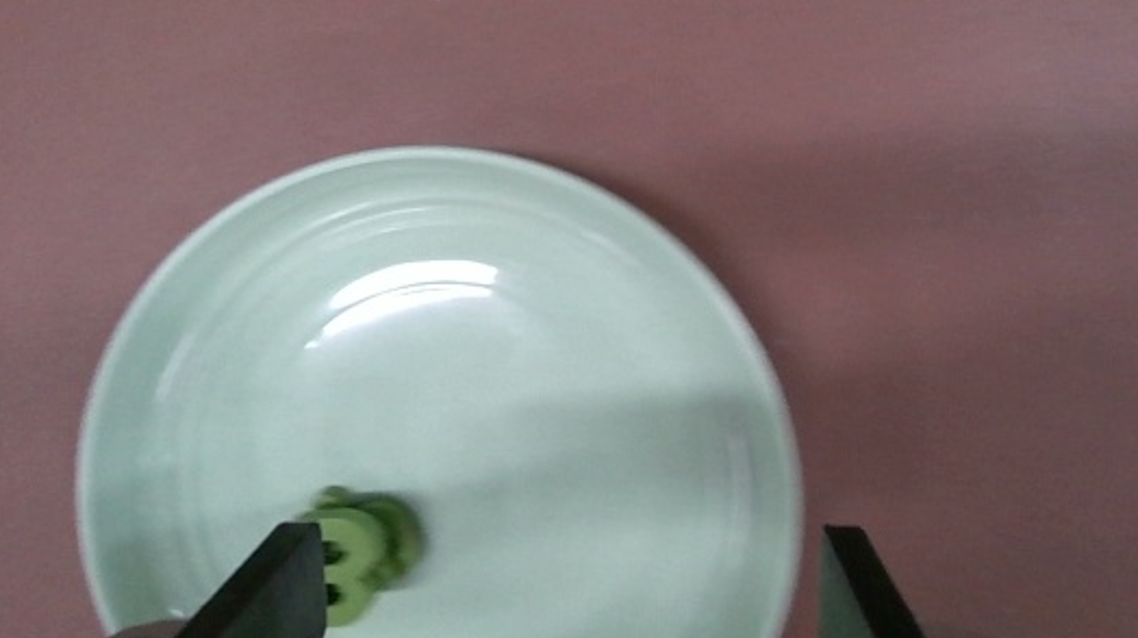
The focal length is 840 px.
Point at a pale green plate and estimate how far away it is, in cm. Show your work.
Location: (207, 354)
Opposite edges: (79, 456), (795, 456)
Size in the image = 795 − 79 = 716 px
Physical size ≈ 19.7 cm
Depth = focal length × physical size ÷ size in the image = 840 × 19.7 ÷ 716 = 23.1 cm
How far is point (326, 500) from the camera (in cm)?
24.9
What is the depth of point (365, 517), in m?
0.24
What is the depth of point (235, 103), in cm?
25.1
